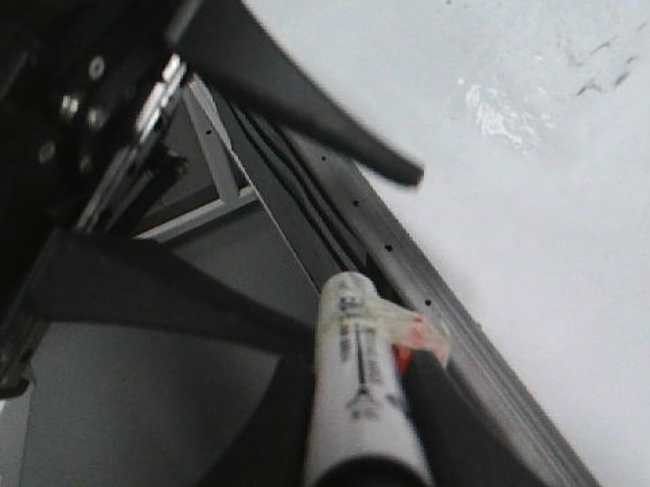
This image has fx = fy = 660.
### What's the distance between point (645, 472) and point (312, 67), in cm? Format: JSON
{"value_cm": 24}

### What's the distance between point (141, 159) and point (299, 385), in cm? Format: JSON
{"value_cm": 11}

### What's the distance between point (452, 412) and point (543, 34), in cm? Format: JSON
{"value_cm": 20}

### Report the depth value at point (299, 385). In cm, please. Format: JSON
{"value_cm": 10}

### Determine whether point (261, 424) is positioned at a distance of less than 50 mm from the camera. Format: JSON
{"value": false}

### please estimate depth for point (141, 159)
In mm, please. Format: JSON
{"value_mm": 193}

